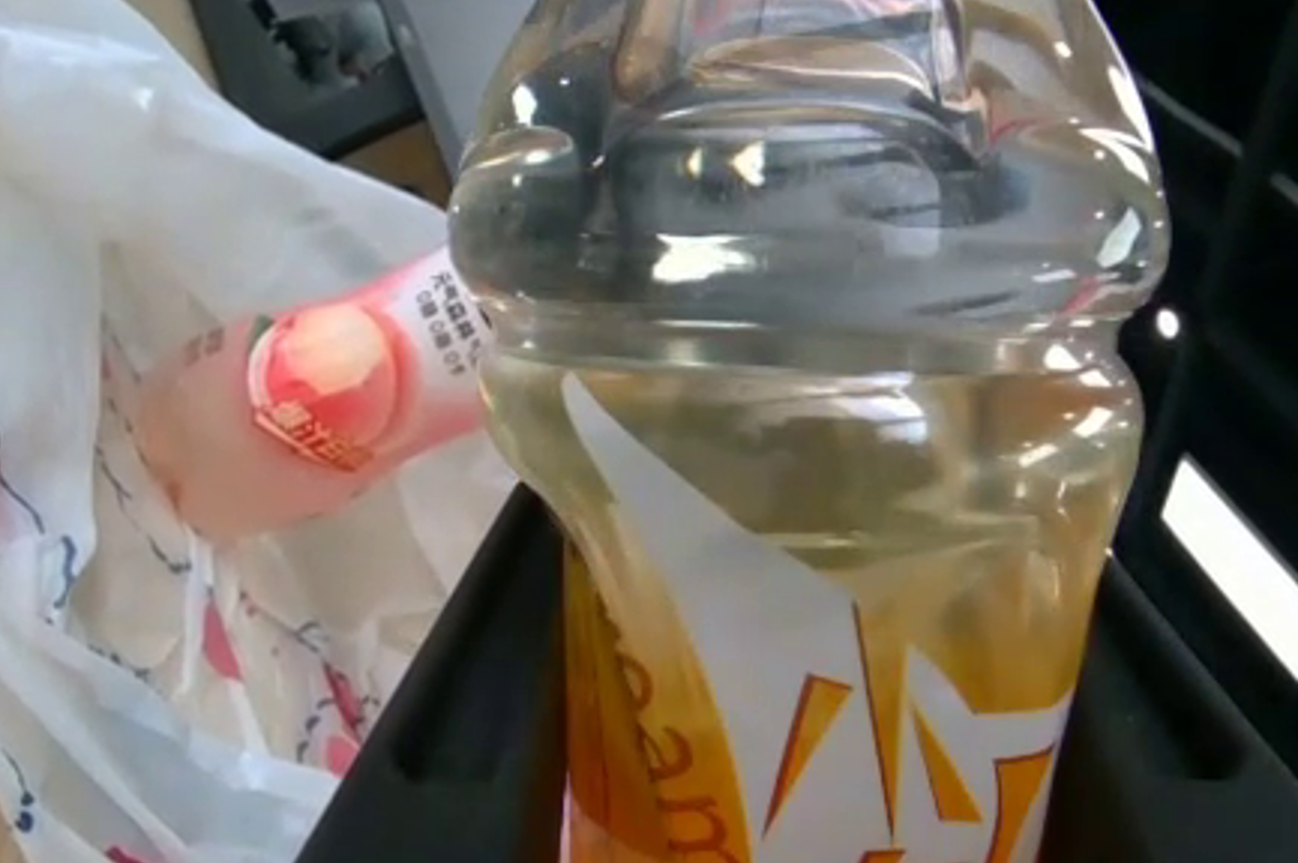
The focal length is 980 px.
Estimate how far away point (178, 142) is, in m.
0.307
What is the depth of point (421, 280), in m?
0.317
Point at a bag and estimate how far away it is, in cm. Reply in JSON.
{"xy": [34, 211], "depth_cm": 27.2}
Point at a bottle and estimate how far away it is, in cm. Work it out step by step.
Pixel: (328, 388)
Edge pixels: (288, 314), (352, 495)
Size in the image = sqrt((352 - 288)**2 + (495 - 314)**2) = 192 px
Actual size ~ 6.2 cm
Distance from the camera = focal length * actual size / size in the image = 980 * 6.2 / 192 = 31.6 cm
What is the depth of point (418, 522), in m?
0.440
